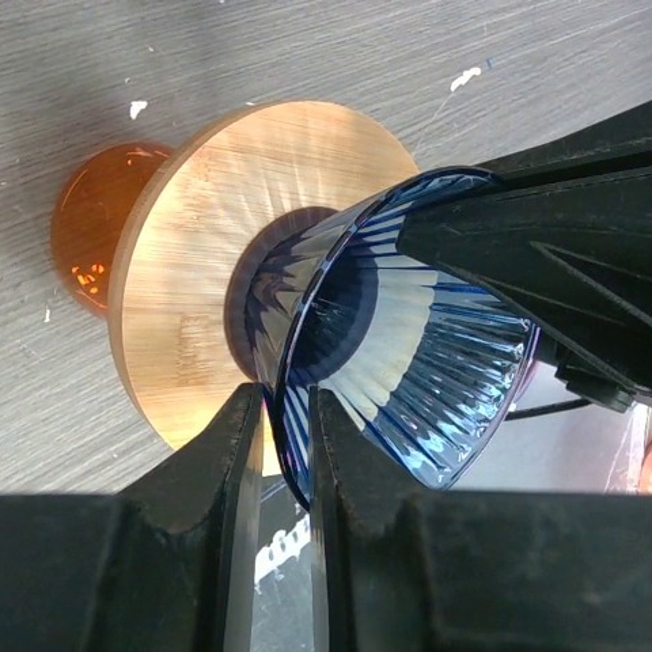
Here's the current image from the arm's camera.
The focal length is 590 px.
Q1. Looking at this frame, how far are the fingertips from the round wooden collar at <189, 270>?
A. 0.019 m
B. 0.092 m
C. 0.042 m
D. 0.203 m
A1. C.

